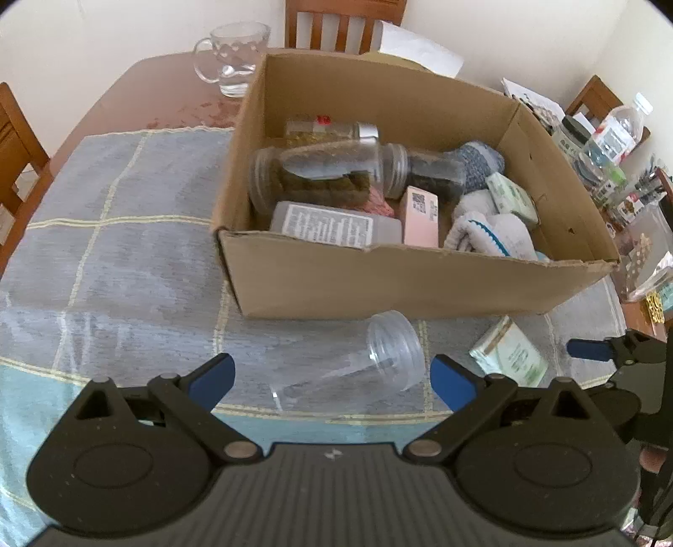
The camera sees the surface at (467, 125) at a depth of 30.4 cm.
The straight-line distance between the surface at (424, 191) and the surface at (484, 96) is 14.8 cm.
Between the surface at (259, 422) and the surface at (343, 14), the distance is 108.1 cm.
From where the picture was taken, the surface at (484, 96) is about 26.7 cm away.
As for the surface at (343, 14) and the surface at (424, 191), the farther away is the surface at (343, 14).
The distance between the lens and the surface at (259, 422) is 19.1 cm.
